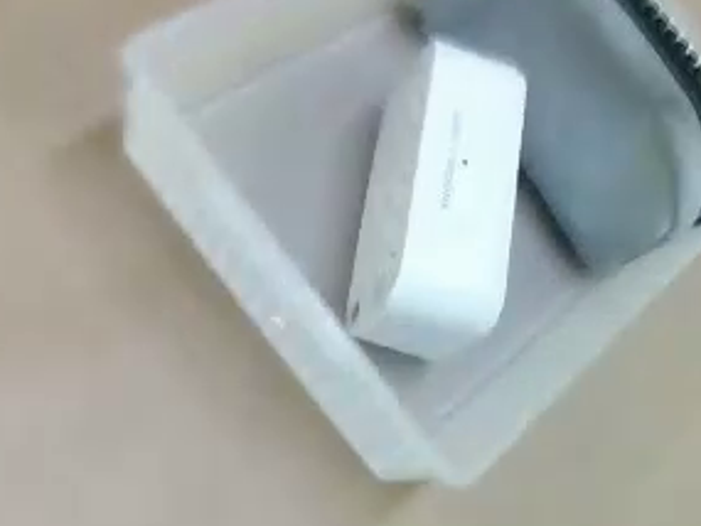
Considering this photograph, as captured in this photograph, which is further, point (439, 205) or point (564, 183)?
point (564, 183)

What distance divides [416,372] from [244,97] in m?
0.158

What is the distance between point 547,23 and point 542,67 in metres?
0.024

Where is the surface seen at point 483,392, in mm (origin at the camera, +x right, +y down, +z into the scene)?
(63, 61, 416)

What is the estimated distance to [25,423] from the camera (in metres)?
0.345

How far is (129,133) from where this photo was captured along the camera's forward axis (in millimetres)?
383

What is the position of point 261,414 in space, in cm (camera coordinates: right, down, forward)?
(-3.9, 6.5, 38.4)

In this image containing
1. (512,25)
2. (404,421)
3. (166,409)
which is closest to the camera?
(404,421)

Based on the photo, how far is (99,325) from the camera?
0.371 m

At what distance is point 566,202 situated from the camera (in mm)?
459

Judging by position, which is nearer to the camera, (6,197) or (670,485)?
(6,197)

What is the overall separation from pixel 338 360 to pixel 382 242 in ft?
0.245

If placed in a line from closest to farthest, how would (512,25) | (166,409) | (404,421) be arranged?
1. (404,421)
2. (166,409)
3. (512,25)

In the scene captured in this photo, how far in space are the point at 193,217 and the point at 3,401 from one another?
0.360 feet

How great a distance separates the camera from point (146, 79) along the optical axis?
0.330 m

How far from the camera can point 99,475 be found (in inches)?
13.75

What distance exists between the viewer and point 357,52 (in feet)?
1.527

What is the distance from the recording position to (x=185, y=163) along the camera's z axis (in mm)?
340

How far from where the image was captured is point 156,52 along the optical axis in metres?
0.342

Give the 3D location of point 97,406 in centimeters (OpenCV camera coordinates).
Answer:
(-10.7, 5.7, 35.9)

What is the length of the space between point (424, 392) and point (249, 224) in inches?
5.24

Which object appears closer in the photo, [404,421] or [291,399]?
[404,421]

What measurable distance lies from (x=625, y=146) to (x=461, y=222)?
0.109 m
